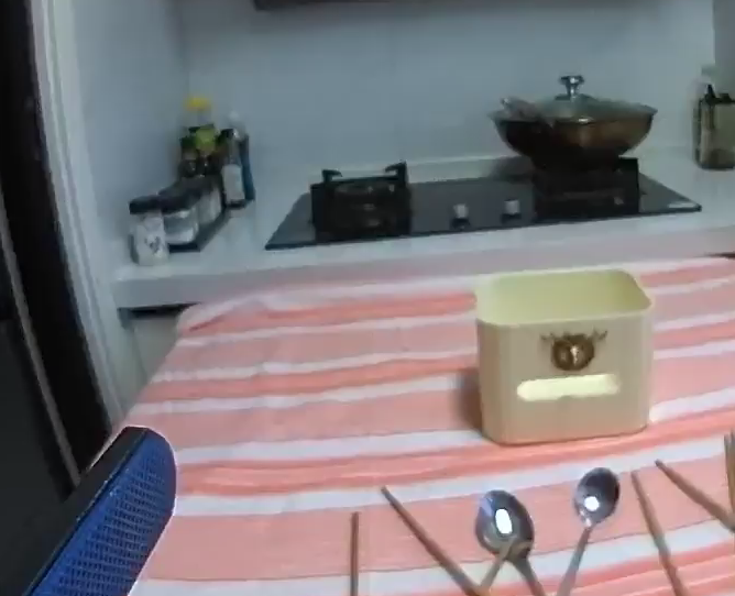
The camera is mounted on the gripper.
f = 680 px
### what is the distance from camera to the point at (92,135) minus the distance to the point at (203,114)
-16.6 inches

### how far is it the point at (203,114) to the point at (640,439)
46.8 inches

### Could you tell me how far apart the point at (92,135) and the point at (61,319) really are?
11.7 inches

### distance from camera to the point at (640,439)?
23.1 inches

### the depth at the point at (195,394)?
31.2 inches

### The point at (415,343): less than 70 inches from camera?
yes

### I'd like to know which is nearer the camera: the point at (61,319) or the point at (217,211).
the point at (61,319)

